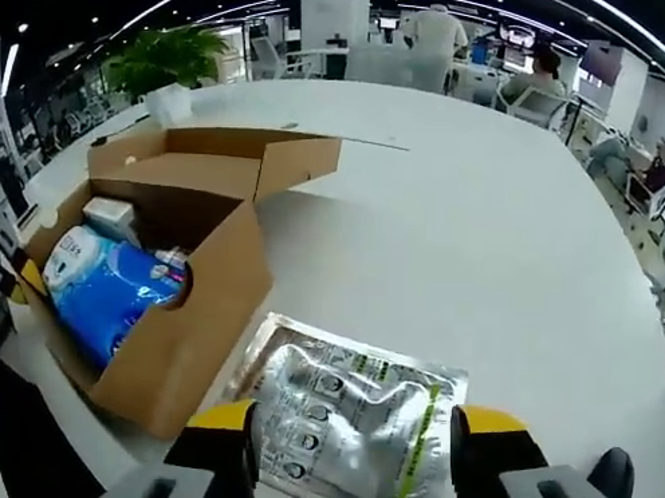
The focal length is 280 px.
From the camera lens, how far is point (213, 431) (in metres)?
0.07

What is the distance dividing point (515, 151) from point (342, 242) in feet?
1.63

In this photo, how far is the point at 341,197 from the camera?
343 millimetres

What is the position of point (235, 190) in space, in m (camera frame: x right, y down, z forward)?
(-0.072, -0.044, 0.199)

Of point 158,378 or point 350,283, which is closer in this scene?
point 158,378

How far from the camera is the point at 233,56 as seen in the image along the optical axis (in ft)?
12.66

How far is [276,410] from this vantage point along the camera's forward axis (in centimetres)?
16.5

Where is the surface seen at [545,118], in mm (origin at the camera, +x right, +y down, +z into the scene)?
(1821, -1228, 1771)

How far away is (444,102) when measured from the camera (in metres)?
0.77

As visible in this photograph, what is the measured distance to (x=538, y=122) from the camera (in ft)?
5.99

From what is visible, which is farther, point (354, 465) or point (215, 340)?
point (215, 340)

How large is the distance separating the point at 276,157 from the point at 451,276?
0.18m

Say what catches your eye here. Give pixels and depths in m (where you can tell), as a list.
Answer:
- potted plant (169, 55)
- white table (484, 237): 0.289 m
- silver foil pouch (364, 403): 0.167 m

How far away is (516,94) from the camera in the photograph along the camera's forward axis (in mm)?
1744

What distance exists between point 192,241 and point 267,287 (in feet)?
0.27

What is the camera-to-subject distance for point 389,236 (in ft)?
0.95

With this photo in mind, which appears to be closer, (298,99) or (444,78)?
(298,99)

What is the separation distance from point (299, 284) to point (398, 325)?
0.302ft
